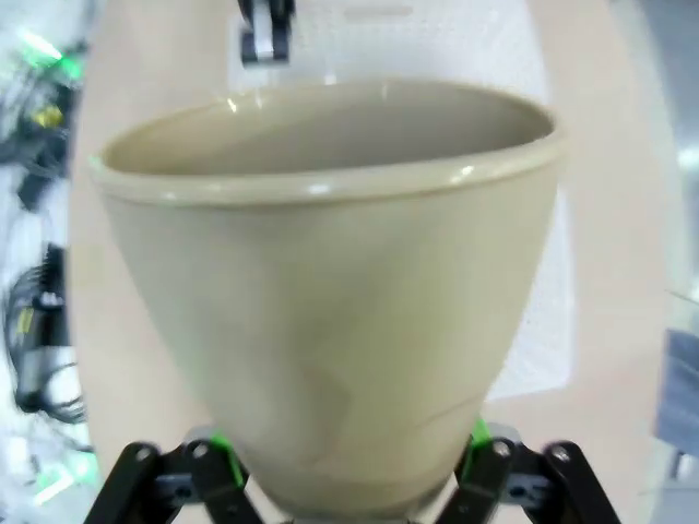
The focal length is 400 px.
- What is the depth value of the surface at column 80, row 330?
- about 0.317 m
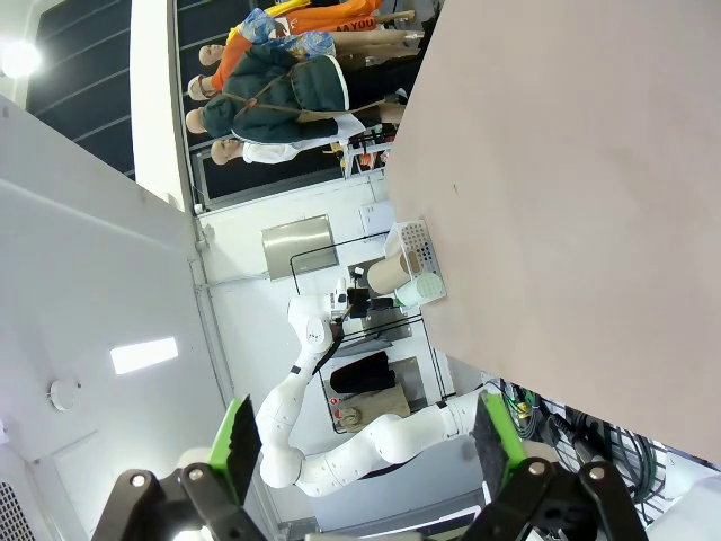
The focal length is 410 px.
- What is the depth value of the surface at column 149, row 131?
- about 3.928 m
